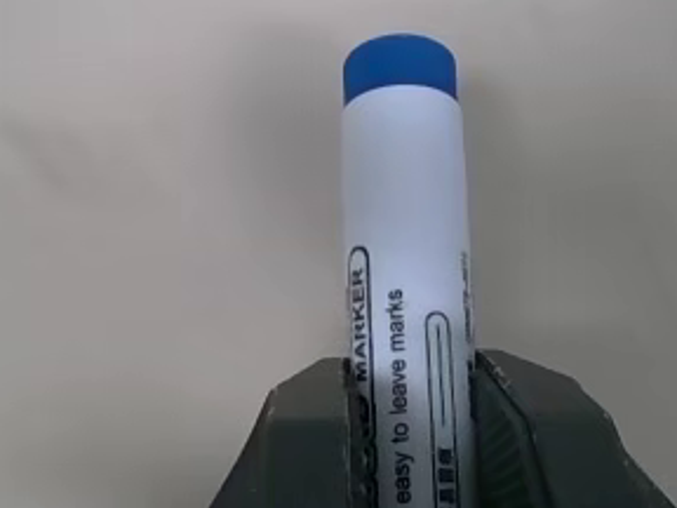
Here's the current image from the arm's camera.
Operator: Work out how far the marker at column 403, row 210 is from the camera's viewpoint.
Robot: around 9.8 cm
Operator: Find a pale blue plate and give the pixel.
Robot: no pale blue plate in view
